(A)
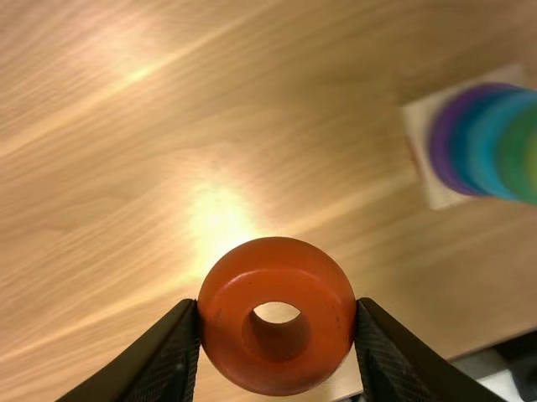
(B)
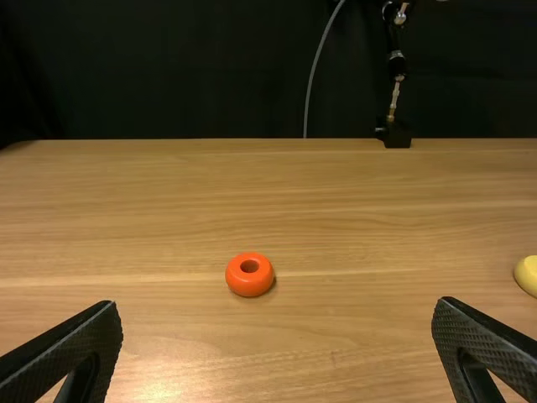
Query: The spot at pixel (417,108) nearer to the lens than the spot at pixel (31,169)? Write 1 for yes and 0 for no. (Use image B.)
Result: 0
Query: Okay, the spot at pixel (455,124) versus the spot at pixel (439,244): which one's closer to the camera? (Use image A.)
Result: The spot at pixel (455,124).
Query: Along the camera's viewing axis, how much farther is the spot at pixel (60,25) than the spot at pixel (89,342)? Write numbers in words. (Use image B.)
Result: Five hundred sixteen millimetres.
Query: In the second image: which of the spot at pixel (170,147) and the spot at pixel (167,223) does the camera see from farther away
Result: The spot at pixel (170,147).
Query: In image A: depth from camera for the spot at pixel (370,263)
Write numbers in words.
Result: Two hundred eighty-three millimetres.
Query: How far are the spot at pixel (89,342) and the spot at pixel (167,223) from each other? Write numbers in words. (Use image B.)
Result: Three hundred twenty-two millimetres.
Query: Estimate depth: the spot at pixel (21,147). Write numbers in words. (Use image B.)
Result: Five hundred fifty-nine millimetres.
